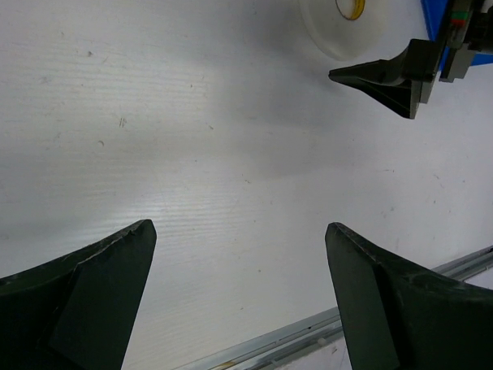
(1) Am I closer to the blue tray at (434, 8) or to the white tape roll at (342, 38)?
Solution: The white tape roll
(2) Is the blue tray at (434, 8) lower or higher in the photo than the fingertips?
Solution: Higher
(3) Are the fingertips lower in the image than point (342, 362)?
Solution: No
